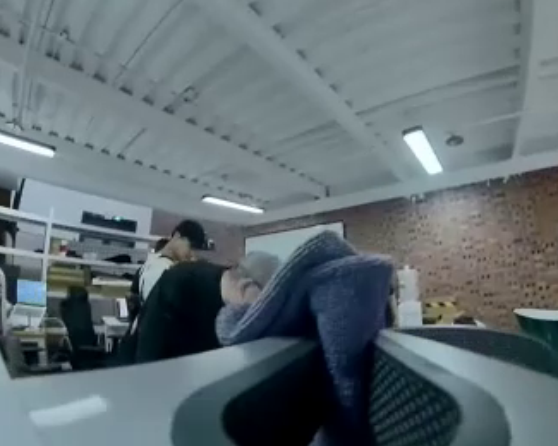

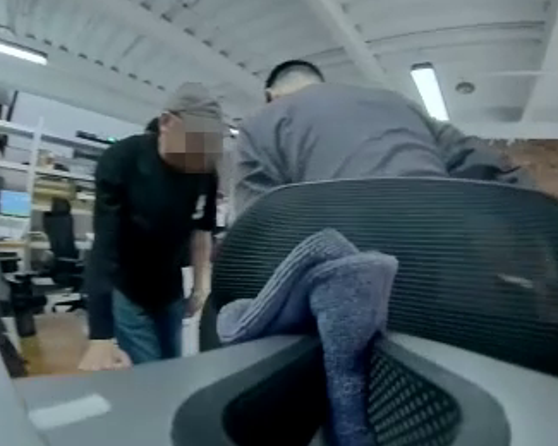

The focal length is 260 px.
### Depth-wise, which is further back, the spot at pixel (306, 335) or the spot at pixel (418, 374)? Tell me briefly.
The spot at pixel (306, 335) is deeper.

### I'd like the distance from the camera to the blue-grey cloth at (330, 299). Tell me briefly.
The blue-grey cloth at (330, 299) sits about 3.5 inches away.

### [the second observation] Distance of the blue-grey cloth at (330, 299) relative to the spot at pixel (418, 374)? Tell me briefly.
They're about 1.5 inches apart.

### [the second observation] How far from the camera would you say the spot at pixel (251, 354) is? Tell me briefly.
Looks like 3.3 inches.

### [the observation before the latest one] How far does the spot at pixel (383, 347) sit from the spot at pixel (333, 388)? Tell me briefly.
It comes to 1.0 inches.

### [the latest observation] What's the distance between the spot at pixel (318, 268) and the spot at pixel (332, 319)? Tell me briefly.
They're about 0.7 inches apart.

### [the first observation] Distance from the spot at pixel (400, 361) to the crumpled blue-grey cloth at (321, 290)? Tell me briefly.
The distance is about 1.4 inches.

